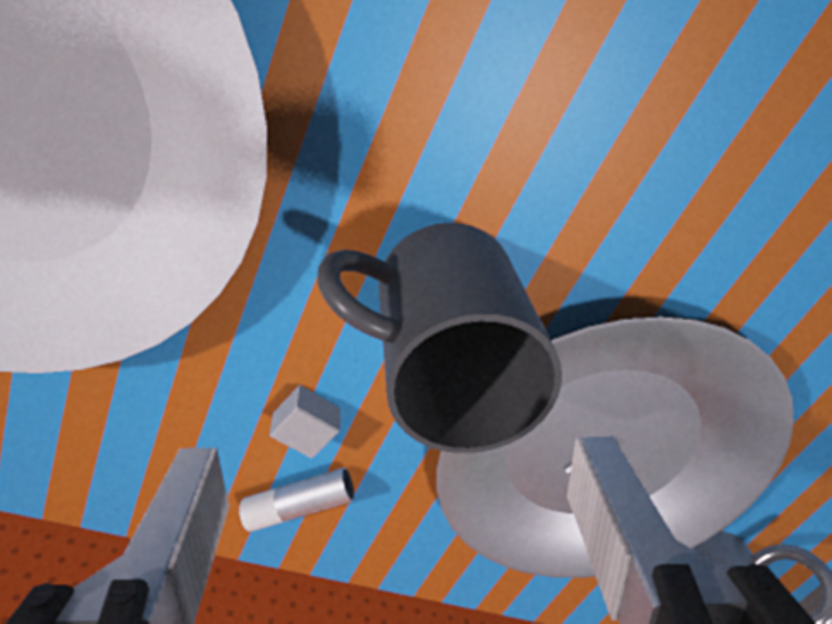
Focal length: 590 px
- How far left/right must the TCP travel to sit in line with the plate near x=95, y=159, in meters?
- Left by 0.133 meters
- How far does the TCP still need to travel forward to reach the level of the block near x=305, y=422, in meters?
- 0.147 meters
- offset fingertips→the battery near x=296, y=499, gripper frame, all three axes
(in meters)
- Left by 0.058 meters, down by 0.170 meters and forward by 0.154 meters
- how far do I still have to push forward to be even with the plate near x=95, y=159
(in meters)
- 0.154 meters
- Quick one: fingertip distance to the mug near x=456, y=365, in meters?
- 0.160 meters
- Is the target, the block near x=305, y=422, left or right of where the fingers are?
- Left
